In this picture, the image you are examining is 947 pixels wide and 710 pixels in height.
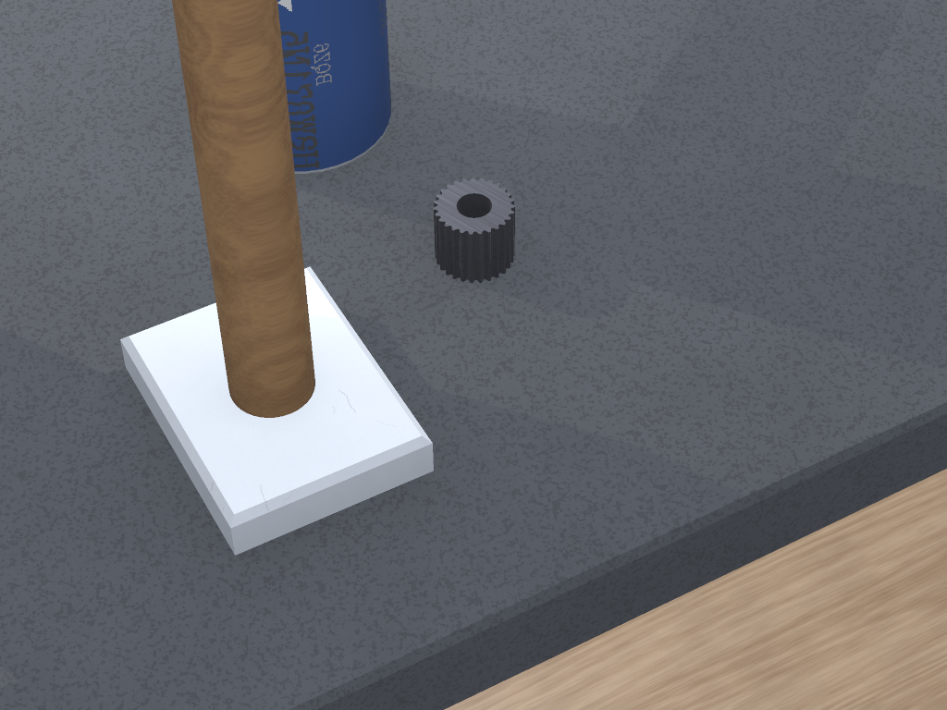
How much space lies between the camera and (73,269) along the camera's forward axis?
1.917 feet

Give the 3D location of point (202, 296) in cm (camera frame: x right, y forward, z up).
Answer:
(-7.5, 57.7, 1.6)

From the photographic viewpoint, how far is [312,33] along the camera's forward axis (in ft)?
1.860

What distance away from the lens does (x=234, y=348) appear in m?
0.511

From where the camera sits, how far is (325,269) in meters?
0.583

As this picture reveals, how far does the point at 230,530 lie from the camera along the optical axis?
50.7cm

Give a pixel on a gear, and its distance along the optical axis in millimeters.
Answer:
(474, 229), 566 millimeters

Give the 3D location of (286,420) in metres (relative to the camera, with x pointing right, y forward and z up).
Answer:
(-0.047, 0.527, -0.016)

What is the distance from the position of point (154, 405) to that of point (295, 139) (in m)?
0.099

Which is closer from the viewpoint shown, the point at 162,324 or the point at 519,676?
the point at 162,324

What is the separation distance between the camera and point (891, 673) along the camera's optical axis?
128.2cm

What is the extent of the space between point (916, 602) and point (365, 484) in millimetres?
863

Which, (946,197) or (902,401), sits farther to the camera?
(946,197)

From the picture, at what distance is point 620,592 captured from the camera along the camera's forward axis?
524 millimetres

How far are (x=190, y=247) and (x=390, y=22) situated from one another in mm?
114

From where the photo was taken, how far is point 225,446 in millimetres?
521

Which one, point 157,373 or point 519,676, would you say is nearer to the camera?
point 157,373

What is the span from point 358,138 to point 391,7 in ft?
0.249
